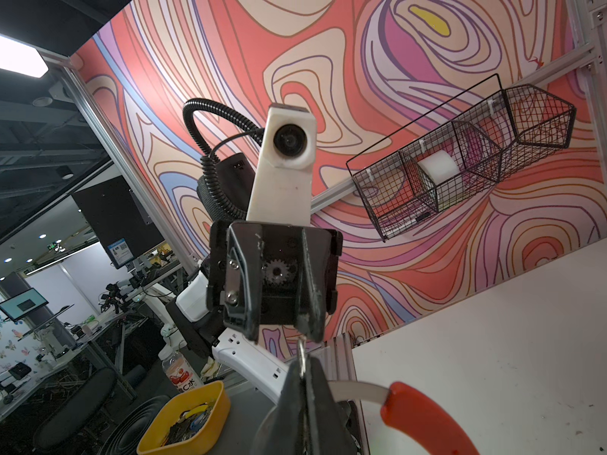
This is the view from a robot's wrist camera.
Input: Looking at this photo, what's the depth of pixel x=576, y=183? Use m. Roughly is fine.
Output: The depth is 0.63 m.
Input: how far away is pixel x=10, y=400 from the camera in this shot
Use m. Roughly is fine.
Output: Approximately 2.07 m.
Input: am i right that pixel x=320, y=127 is further from camera than pixel x=121, y=189
(yes/no)
Output: no
